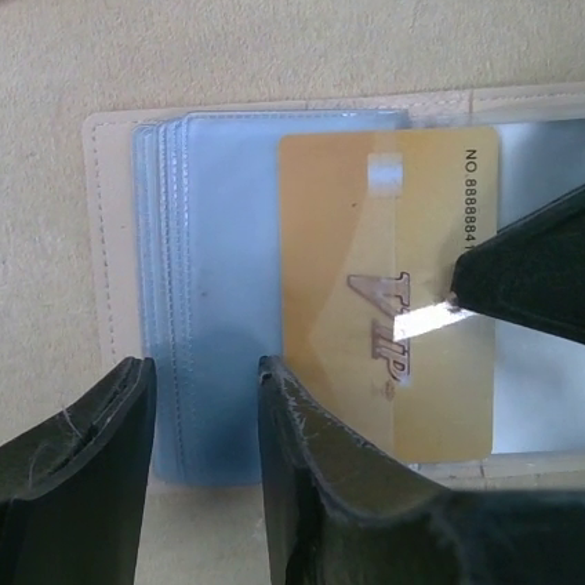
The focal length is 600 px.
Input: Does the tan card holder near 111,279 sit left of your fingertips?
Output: yes
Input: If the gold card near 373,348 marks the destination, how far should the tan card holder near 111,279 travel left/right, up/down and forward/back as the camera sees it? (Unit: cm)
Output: right by 6.9, then down by 1.7, then back by 1.0
